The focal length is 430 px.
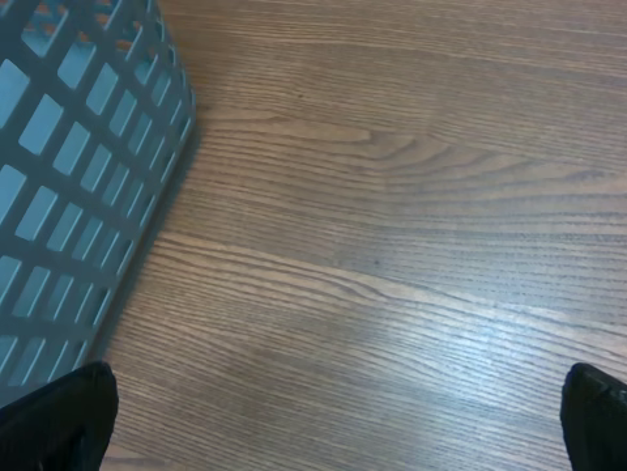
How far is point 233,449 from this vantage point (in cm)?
29.9

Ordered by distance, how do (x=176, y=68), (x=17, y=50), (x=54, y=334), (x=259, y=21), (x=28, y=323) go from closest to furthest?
1. (x=17, y=50)
2. (x=28, y=323)
3. (x=54, y=334)
4. (x=176, y=68)
5. (x=259, y=21)

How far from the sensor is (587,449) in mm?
78

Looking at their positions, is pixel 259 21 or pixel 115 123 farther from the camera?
pixel 259 21

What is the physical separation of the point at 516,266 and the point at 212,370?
239 mm

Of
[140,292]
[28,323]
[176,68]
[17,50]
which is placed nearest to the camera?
[17,50]

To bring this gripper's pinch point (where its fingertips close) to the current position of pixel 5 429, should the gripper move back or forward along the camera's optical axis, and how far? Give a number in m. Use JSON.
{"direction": "back", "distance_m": 0.028}

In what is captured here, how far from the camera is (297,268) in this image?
0.332 metres

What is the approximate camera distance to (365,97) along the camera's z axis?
1.223ft

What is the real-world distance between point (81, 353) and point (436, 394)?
0.788ft

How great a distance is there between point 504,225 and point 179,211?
0.865ft

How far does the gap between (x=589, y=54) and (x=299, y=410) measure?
1.248 feet

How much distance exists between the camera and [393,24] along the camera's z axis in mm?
394

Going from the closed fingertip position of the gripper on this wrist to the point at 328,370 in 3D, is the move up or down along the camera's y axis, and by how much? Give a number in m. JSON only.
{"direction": "down", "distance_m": 0.063}

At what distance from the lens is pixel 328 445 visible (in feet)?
0.952

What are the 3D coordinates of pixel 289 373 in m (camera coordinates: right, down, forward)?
(-0.017, 0.100, 0.309)

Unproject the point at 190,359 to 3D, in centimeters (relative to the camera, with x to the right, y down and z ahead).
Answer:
(-9.2, 9.3, 32.3)

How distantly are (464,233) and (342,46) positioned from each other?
20.8 centimetres

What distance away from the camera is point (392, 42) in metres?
0.387

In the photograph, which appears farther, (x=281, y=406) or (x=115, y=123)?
(x=281, y=406)

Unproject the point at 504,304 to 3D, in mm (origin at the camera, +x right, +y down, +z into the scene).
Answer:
(139, 50, 301)

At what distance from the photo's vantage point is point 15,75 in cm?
18.0

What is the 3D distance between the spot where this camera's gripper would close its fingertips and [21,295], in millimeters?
191

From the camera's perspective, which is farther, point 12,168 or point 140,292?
point 140,292

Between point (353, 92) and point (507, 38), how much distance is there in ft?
0.485

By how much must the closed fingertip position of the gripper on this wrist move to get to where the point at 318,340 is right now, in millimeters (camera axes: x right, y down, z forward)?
(0, 43, 218)

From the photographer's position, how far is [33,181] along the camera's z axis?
0.664 feet
